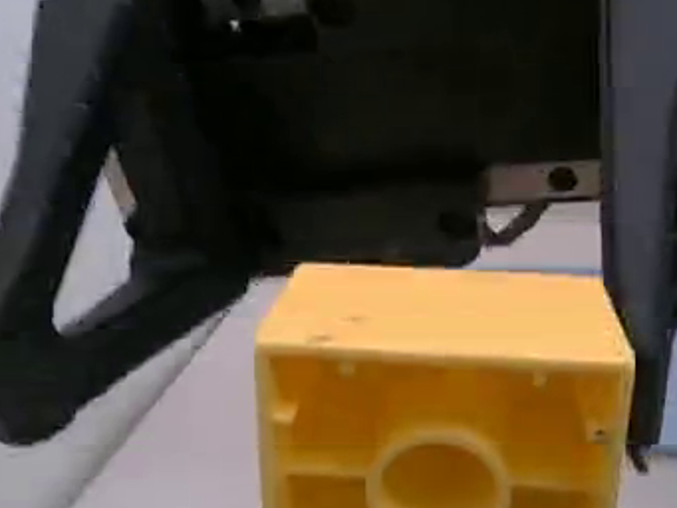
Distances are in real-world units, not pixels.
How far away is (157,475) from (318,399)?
1.870ft

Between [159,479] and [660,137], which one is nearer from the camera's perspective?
[660,137]

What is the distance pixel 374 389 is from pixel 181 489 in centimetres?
55.2

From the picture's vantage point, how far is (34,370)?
110mm

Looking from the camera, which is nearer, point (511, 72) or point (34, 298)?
point (34, 298)

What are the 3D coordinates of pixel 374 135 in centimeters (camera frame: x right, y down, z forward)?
(0.7, -2.4, 15.7)

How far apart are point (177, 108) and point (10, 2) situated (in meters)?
0.46

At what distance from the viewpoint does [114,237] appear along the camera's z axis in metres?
0.65

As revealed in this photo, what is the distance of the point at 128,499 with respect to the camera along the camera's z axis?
1.911 ft

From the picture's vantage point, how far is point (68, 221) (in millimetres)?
117

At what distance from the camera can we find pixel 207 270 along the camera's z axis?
0.15m

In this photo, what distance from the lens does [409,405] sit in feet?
0.22

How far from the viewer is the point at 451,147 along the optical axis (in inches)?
6.08

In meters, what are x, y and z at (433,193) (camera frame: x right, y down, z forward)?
(0.019, -0.012, 0.154)

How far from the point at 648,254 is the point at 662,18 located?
1.41 inches

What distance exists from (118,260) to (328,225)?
1.714ft

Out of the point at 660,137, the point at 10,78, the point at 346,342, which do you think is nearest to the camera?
the point at 346,342

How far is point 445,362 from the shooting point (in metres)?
0.07

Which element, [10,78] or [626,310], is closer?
[626,310]

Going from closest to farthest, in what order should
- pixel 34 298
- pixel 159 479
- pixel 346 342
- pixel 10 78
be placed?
pixel 346 342
pixel 34 298
pixel 10 78
pixel 159 479

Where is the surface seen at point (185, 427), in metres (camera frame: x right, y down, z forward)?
(-0.124, 0.143, 0.653)

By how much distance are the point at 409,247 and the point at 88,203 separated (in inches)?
2.60

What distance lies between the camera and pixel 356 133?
158mm
